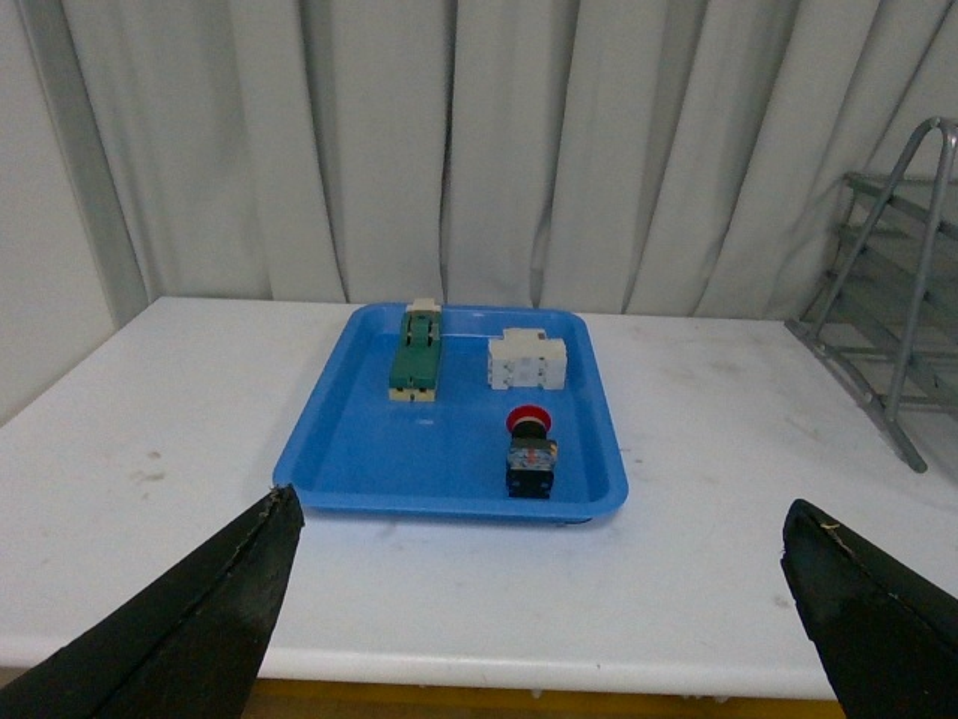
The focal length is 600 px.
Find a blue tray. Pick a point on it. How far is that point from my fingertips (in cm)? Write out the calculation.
Where the fingertips would meet: at (530, 494), depth ≈ 10.2 cm
Blue tray: at (367, 453), depth ≈ 51.5 cm
Forward = object depth - fingertip depth = 51.5 - 10.2 = 41.3 cm
Right of the fingertips ≈ -10.4 cm
Down from the fingertips ≈ 5.2 cm
Total distance = √(forward² + right² + down²) = √(41.3² + (-10.4)² + 5.2²) = 42.9 cm
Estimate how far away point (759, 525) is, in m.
0.456
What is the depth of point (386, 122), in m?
0.613
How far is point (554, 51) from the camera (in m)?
0.574
